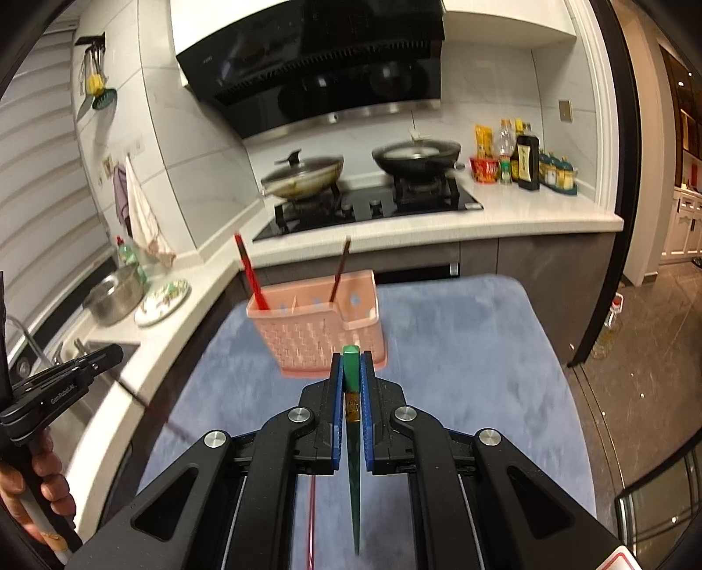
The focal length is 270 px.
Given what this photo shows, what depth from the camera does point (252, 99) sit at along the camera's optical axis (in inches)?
32.69

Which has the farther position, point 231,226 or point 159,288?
point 231,226

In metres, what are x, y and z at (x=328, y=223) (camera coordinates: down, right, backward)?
(-0.228, -0.078, -0.848)

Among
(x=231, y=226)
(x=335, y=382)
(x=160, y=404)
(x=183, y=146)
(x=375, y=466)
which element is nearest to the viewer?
(x=375, y=466)

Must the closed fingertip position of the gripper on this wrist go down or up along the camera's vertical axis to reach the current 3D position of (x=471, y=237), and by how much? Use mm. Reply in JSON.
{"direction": "up", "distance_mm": 192}

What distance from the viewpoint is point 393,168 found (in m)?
0.83

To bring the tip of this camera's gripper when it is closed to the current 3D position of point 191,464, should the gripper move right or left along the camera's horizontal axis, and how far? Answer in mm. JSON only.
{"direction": "left", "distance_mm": 41}

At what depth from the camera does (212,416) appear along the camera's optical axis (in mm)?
400

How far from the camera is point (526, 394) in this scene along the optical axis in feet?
1.04

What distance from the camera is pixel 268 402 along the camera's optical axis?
41.3 centimetres

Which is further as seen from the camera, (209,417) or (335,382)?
(209,417)

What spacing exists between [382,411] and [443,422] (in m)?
0.30

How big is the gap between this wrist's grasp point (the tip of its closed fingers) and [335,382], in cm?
3.7

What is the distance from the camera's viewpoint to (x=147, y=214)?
27.07 inches

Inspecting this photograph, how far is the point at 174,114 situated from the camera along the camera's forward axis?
0.62 metres

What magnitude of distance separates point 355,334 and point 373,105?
979 mm

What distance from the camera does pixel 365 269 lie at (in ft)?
2.58

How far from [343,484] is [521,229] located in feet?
2.42

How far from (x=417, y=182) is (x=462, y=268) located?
35.9 cm

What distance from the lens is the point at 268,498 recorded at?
0.139 feet

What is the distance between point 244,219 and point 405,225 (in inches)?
28.63

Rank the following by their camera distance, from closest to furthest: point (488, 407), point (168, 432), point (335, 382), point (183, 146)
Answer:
point (335, 382) < point (488, 407) < point (168, 432) < point (183, 146)

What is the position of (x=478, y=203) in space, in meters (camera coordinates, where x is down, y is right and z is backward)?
(-0.287, 0.392, -0.754)

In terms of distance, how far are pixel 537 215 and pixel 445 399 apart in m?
0.64

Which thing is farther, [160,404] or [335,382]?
[160,404]

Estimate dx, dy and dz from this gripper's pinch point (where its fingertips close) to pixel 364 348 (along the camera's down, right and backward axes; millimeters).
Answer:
(44, 16, -273)

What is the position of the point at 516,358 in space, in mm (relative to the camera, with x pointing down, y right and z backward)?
(102, 264, -373)
